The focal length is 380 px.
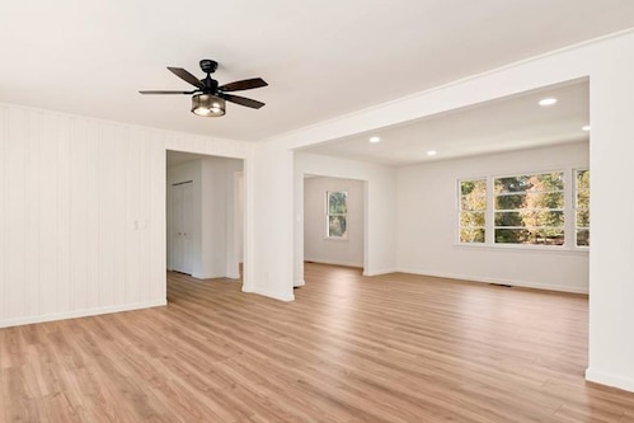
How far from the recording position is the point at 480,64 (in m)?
3.38

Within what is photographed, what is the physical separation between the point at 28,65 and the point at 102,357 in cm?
268

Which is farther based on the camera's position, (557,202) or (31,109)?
(557,202)

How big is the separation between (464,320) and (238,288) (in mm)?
3789

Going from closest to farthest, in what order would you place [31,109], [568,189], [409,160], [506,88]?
1. [506,88]
2. [31,109]
3. [568,189]
4. [409,160]

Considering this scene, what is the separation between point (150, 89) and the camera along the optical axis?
377 centimetres

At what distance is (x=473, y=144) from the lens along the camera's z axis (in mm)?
6844

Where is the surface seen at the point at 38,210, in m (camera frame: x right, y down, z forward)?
(-3.45, -0.02, 4.40)

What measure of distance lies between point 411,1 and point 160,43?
1.80 m

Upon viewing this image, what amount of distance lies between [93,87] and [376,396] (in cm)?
385

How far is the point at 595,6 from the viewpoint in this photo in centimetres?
257

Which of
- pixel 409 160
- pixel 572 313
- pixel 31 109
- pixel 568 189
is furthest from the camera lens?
pixel 409 160

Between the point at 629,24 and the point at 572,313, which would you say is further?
the point at 572,313

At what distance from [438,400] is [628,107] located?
2.50 m

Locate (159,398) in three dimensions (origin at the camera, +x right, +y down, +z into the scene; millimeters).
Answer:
(-1117, 1319, 2554)

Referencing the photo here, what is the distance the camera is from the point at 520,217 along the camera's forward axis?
7709 mm

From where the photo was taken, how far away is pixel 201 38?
8.98 feet

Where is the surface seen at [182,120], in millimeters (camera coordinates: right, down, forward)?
(-1819, -1224, 4946)

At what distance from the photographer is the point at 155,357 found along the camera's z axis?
3.31 meters

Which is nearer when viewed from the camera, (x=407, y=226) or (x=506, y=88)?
(x=506, y=88)

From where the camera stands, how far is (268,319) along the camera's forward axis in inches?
186

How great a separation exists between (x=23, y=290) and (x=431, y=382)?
4627 mm

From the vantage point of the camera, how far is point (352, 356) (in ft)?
11.5
